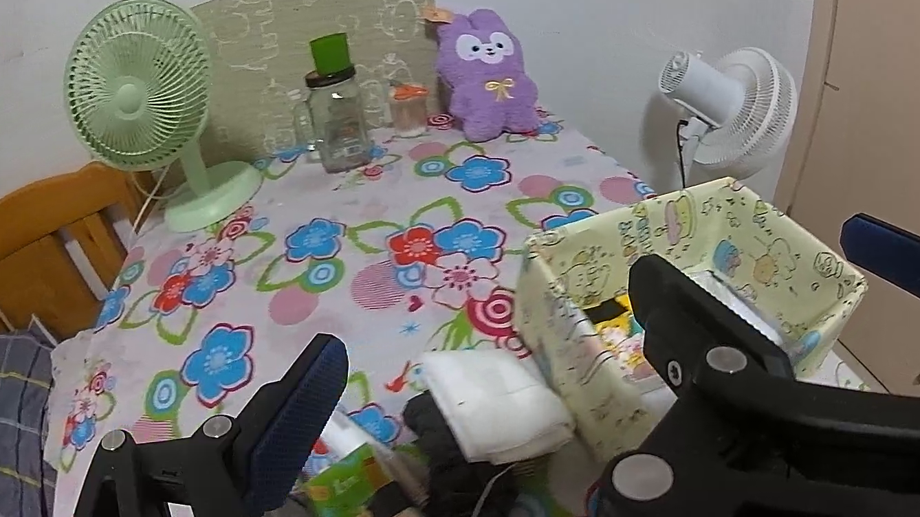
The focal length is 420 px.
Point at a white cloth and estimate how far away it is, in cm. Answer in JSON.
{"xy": [501, 414], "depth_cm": 22.8}
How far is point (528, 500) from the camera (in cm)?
21.8
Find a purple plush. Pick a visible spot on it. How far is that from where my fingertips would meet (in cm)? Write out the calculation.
Where the fingertips would meet: pixel (511, 330), depth ≈ 13.1 cm
Purple plush: pixel (494, 97), depth ≈ 60.0 cm
Ahead = object depth - fingertip depth = 60.0 - 13.1 = 46.9 cm
Right of the fingertips ≈ -2.6 cm
Down from the fingertips ≈ -21.2 cm
Total distance = sqrt(ahead^2 + right^2 + down^2) = sqrt(46.9^2 + (-2.6)^2 + (-21.2)^2) = 51.5 cm
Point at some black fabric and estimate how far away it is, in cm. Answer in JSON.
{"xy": [459, 482], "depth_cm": 20.2}
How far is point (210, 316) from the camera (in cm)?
34.0
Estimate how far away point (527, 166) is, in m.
0.555
